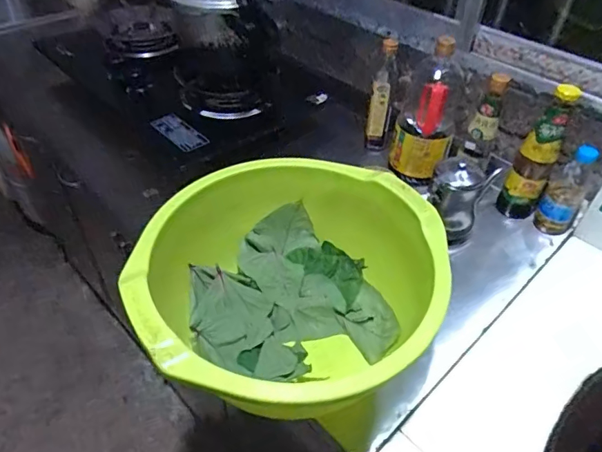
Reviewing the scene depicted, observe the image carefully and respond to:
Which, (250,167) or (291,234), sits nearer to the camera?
(250,167)

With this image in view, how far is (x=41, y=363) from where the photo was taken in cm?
150.5

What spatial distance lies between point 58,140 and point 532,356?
4.451 feet

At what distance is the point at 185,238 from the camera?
66.3 centimetres

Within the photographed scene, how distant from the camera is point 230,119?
101.7 cm

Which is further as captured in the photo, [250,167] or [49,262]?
[49,262]

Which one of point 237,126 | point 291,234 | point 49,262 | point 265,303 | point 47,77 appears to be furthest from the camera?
point 49,262

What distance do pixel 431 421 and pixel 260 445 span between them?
68.6 cm

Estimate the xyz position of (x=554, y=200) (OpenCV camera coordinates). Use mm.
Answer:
(480, -48, 871)

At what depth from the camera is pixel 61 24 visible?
1408 millimetres

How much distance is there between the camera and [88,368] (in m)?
1.494

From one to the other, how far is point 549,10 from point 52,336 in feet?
5.506

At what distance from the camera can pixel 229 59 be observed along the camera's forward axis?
3.194ft

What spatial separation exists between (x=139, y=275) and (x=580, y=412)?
0.641 meters

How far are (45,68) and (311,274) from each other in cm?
98.1

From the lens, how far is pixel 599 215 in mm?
858

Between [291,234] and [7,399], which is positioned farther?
[7,399]

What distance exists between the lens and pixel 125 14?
1211 mm

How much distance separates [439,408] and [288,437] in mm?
647

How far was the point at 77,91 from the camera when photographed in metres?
1.211

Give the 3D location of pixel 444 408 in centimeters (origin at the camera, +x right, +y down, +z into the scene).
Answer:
(20.9, 26.5, 67.0)

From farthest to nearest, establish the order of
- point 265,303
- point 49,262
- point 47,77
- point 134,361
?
point 49,262 > point 134,361 > point 47,77 > point 265,303

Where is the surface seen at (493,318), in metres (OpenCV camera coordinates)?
(0.316, 0.152, 0.755)
